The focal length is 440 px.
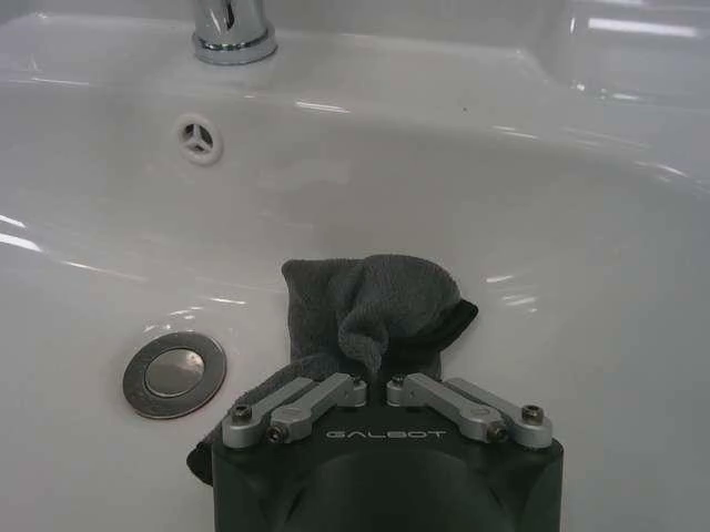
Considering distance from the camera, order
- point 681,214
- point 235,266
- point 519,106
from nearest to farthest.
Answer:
point 681,214, point 519,106, point 235,266

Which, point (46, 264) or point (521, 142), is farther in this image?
point (46, 264)

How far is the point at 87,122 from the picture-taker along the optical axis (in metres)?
0.254

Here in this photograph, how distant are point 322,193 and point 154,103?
10.6 centimetres

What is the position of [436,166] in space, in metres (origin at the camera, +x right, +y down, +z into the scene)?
(0.044, -0.052, 0.222)

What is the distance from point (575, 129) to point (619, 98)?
0.125 feet

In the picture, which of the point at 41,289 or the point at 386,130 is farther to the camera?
the point at 41,289

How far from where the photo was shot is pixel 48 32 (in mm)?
286

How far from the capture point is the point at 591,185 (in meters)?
0.201

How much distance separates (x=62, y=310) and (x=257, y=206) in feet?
0.486

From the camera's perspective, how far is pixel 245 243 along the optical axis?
0.275m

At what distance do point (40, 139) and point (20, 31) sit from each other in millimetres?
88

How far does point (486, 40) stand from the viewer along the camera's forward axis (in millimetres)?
260

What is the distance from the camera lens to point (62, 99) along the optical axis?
0.822 feet

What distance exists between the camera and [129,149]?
257 millimetres

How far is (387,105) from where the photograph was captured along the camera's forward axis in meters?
0.224

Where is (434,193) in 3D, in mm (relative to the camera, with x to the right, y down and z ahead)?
(45, -39, 229)

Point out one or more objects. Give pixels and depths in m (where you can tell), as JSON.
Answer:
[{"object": "round chrome drain", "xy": [173, 374], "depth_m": 0.252}, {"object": "small black bunchy towel", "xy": [377, 293]}]
